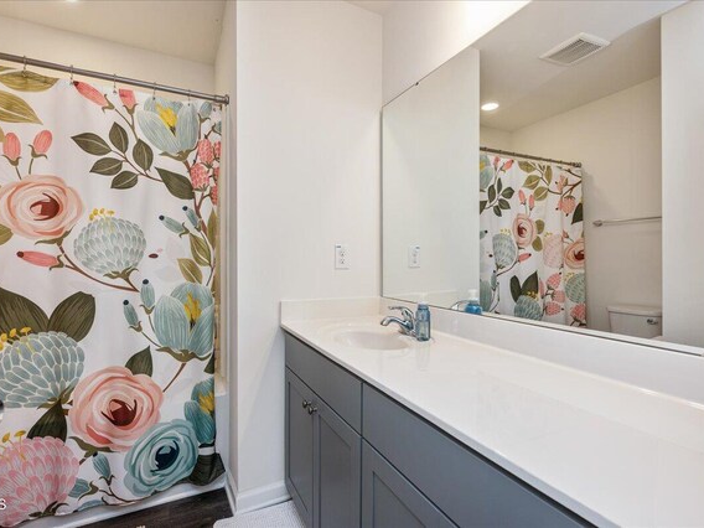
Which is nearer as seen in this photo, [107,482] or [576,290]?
[576,290]

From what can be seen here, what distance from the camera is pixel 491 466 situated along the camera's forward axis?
2.03 ft

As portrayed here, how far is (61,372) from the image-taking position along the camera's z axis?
1.52 metres

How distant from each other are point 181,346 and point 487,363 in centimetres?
135

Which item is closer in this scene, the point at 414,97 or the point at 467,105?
the point at 467,105

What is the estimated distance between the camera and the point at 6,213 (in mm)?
1445

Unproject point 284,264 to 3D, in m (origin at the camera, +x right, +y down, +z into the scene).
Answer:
(-0.33, 0.00, 1.77)

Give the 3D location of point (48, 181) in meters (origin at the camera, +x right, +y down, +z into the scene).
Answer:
(-1.23, -0.34, 1.50)

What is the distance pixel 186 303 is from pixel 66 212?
1.96 feet

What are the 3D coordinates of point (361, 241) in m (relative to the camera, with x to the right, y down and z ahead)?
(0.05, -0.12, 1.96)

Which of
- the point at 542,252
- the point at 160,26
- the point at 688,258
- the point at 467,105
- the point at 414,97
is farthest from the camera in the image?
the point at 160,26

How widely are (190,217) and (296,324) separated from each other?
2.34 feet

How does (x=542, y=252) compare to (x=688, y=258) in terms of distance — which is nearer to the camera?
(x=688, y=258)

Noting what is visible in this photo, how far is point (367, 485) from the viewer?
99 centimetres

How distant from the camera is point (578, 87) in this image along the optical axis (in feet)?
3.51

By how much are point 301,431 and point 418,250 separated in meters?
0.98

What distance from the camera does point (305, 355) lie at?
1479 mm

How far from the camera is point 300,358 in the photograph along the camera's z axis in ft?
5.04

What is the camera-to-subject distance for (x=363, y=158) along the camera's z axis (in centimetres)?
196

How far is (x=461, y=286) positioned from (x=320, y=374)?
26.6 inches

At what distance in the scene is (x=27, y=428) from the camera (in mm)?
1481

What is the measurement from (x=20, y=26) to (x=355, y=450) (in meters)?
2.84

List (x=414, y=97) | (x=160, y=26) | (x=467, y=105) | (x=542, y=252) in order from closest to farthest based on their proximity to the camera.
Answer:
(x=542, y=252) < (x=467, y=105) < (x=414, y=97) < (x=160, y=26)
